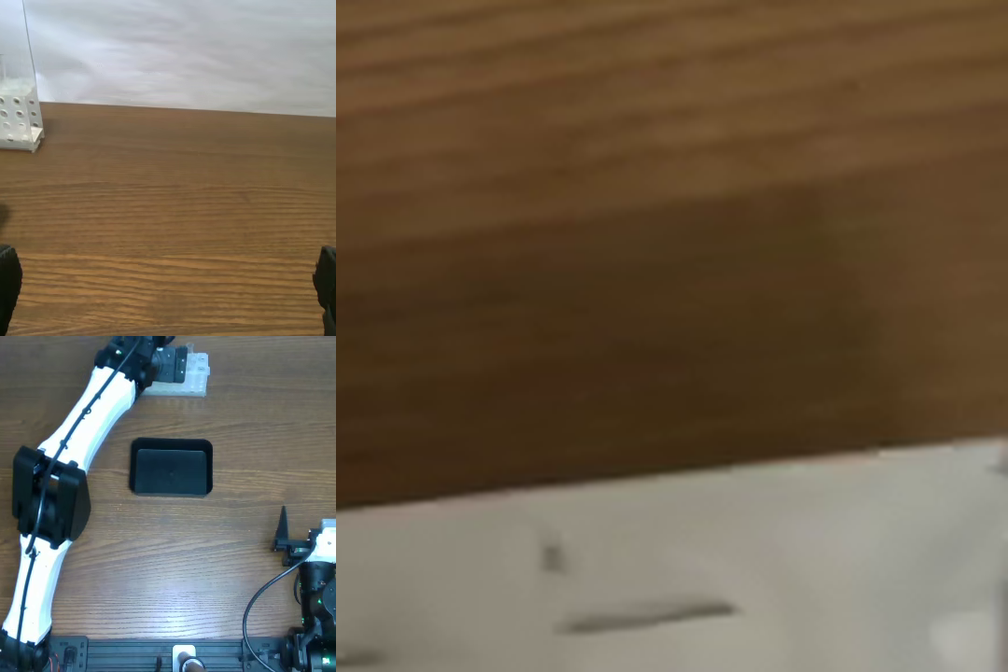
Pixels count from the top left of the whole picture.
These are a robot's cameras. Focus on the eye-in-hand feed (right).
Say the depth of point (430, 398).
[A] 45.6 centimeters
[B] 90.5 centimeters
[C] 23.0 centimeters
C
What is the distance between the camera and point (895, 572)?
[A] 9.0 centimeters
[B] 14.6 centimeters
B
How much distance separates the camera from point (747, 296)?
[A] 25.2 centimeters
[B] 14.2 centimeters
A
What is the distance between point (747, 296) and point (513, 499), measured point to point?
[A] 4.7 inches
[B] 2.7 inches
A
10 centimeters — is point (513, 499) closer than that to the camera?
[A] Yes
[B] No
B
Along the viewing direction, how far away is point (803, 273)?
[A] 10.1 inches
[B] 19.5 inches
A
